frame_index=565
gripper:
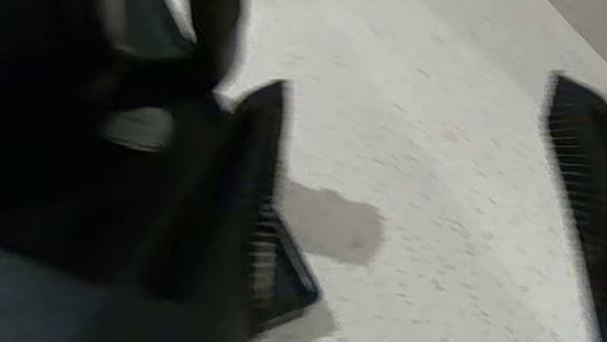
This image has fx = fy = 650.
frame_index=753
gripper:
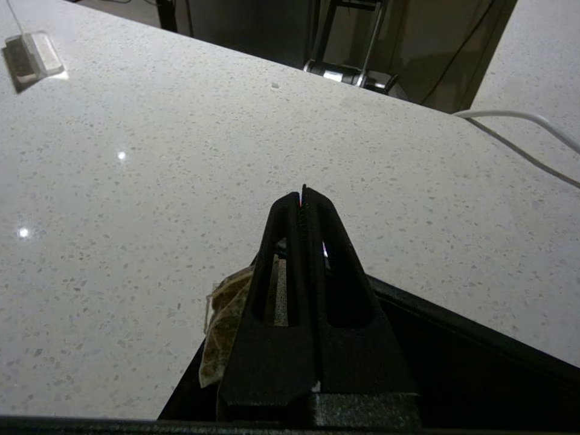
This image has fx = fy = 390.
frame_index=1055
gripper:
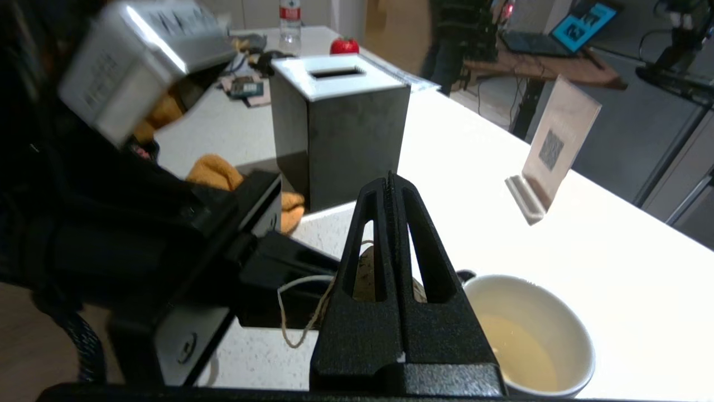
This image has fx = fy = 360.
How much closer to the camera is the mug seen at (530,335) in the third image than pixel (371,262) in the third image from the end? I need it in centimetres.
4.6

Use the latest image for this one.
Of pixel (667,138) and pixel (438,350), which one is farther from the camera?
pixel (667,138)

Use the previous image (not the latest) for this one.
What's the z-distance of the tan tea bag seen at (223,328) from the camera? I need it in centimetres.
11.3

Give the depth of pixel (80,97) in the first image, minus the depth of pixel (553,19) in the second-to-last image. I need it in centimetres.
-21.5

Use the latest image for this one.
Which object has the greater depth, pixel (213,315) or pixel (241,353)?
pixel (241,353)

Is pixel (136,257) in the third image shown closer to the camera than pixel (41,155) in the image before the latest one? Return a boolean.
True

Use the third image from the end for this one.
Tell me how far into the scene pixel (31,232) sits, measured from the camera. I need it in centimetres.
27.8

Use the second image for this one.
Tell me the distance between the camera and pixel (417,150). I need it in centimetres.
31.4

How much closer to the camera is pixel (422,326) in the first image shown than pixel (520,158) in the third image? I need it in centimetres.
33.1

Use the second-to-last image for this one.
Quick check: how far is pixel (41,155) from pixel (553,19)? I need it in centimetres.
59.1

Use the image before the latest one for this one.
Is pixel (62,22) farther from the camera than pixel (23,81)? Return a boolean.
True

